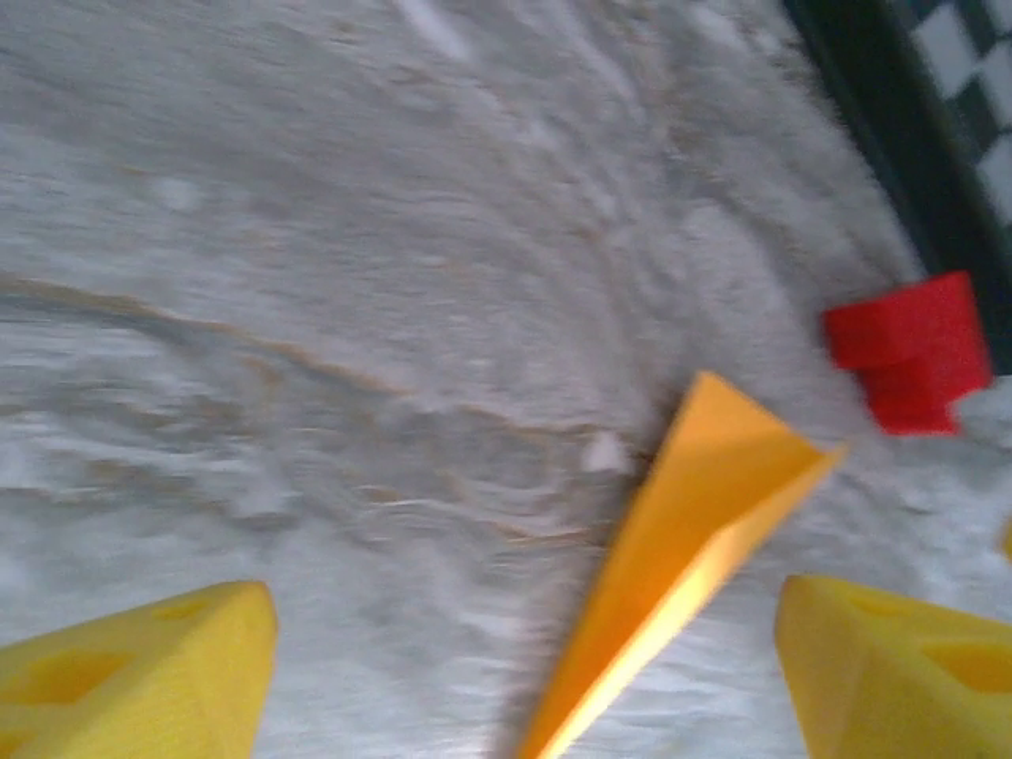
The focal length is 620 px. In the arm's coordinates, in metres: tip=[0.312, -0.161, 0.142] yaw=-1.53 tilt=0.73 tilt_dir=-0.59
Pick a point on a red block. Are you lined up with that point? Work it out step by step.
Red block: at (914, 348)
Where the gripper would land if lowered vertically: (343, 528)
Error right in the picture ≈ 0.268 m
Error up in the picture ≈ 0.075 m
Picture right, in the arm's axes = (cos(yaw), sin(yaw)) = (cos(-1.53), sin(-1.53)) = (0.041, -0.999)
Picture up, in the arm's axes = (-sin(yaw), cos(yaw)) = (0.999, 0.041)
Move = error right × picture right + error up × picture up = 0.268 × (0.041, -0.999) + 0.075 × (0.999, 0.041) = (0.086, -0.265) m
Goal = tip + move = (0.312, -0.161) + (0.086, -0.265) = (0.398, -0.426) m
Distance to move = √(0.086² + (-0.265)²) = 0.279 m
Lined up (within 0.02 m)? 0.279 ≥ 0.02, so no
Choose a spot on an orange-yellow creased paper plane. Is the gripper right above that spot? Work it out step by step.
Orange-yellow creased paper plane: at (732, 470)
Where the gripper would land if lowered vertically: (343, 528)
Error right in the picture ≈ 0.164 m
Error up in the picture ≈ 0.017 m
Picture right, in the arm's axes = (cos(yaw), sin(yaw)) = (cos(-1.53), sin(-1.53)) = (0.041, -0.999)
Picture up, in the arm's axes = (-sin(yaw), cos(yaw)) = (0.999, 0.041)
Move = error right × picture right + error up × picture up = 0.164 × (0.041, -0.999) + 0.017 × (0.999, 0.041) = (0.024, -0.163) m
Goal = tip + move = (0.312, -0.161) + (0.024, -0.163) = (0.336, -0.324) m
Distance to move = √(0.024² + (-0.163)²) = 0.165 m
Lined up (within 0.02 m)? 0.165 ≥ 0.02, so no
